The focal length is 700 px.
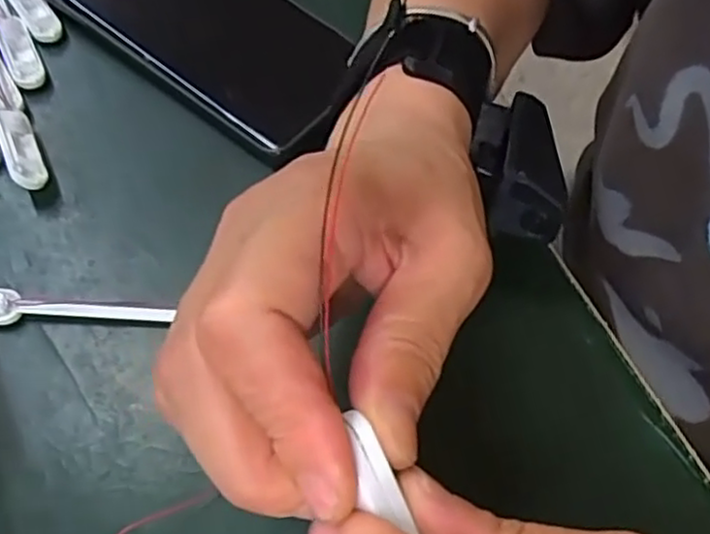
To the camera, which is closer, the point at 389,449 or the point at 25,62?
the point at 389,449

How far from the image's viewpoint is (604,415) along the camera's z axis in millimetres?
270

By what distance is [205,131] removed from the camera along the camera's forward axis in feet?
1.072

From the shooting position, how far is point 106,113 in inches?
13.10

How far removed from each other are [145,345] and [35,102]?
13.6 centimetres

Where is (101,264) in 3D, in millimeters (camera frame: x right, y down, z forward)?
(-104, 0, 295)

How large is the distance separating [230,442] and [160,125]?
21.7 cm

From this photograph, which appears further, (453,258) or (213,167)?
(213,167)

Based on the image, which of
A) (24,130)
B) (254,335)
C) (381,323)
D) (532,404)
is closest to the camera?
(254,335)

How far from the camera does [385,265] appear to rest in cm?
18.2

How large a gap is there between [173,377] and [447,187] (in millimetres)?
89

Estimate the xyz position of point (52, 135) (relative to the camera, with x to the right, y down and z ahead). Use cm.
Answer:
(-13.5, -5.8, 32.6)

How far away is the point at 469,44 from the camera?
10.46 inches

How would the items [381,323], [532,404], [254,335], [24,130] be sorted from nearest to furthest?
[254,335]
[381,323]
[532,404]
[24,130]

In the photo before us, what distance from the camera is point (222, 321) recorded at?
5.50 inches

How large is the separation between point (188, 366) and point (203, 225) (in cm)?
16.2

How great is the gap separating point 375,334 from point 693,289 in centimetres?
19.5

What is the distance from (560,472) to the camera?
0.268 meters

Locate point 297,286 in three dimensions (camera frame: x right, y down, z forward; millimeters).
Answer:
(-12, 4, 149)

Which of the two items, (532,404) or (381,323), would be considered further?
(532,404)

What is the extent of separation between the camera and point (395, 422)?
0.153 m

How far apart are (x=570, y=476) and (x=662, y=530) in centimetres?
3.8

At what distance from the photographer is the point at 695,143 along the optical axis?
27.2 centimetres
